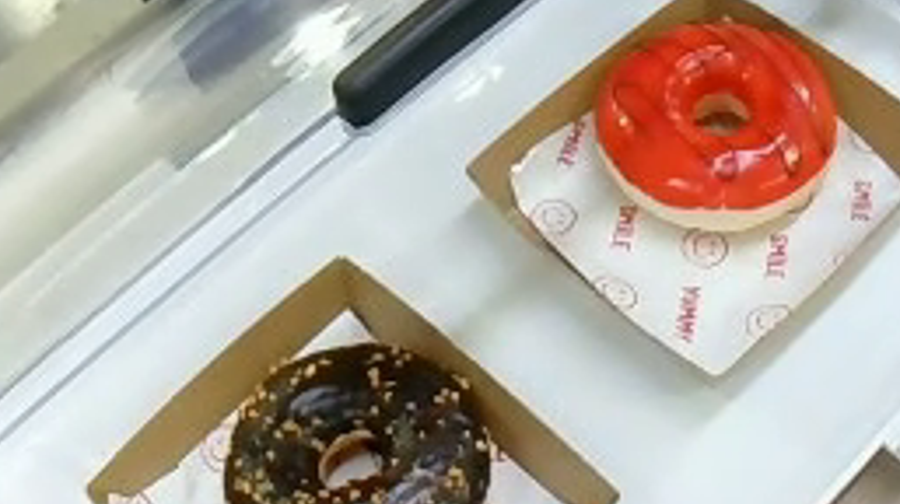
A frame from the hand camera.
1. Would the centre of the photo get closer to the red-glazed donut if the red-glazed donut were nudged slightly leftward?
yes
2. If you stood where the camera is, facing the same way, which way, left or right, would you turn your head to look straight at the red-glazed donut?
right
